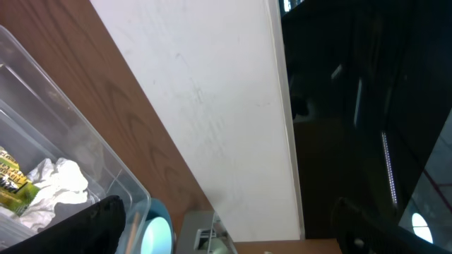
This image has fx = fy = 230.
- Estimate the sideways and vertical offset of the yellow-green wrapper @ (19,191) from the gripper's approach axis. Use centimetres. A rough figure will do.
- left by 25 cm, down by 12 cm
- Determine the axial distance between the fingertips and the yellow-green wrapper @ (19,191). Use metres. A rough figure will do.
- 0.14 m
